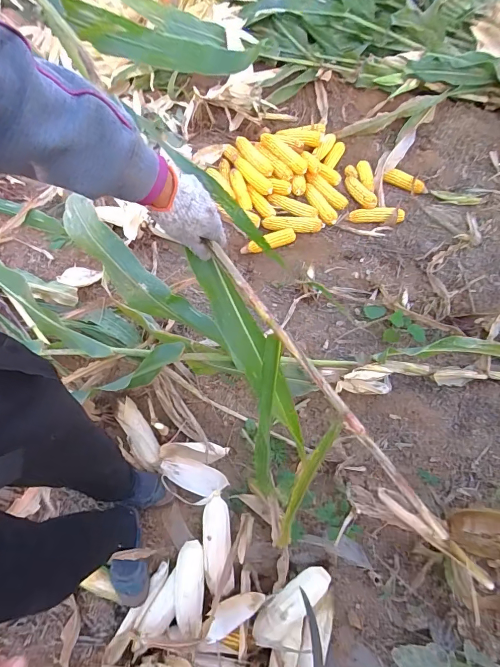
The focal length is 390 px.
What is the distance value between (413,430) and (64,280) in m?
1.219

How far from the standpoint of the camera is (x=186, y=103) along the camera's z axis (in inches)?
70.27

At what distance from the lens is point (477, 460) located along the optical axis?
1.111 m

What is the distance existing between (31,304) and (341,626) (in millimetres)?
1117

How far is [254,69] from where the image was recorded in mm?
1672

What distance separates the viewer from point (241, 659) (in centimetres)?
89.5

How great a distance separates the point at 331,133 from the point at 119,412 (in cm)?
144.7

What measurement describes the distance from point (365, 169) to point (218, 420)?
3.810ft

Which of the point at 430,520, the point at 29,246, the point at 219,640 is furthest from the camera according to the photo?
the point at 29,246

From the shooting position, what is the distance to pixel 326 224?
1.493 m

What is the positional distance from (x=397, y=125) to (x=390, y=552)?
1.592 metres

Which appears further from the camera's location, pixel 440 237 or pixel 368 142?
pixel 368 142

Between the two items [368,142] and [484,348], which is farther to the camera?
[368,142]

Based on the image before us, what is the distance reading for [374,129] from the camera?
1.666 metres

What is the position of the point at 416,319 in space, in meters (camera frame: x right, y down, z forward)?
(0.518, -0.043, 1.223)

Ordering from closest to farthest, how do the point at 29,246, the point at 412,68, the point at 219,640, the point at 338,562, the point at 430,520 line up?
the point at 430,520
the point at 219,640
the point at 338,562
the point at 29,246
the point at 412,68

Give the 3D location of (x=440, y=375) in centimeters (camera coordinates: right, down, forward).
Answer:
(55.8, 12.3, 114.9)

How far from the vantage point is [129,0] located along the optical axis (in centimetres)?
151.7

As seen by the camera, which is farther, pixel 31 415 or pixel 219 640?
pixel 219 640

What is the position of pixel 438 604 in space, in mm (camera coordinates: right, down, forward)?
(466, 668, 971)

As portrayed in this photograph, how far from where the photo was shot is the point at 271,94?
1.731 metres

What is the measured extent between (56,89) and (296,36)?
5.611 feet

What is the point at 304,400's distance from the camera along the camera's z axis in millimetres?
1179
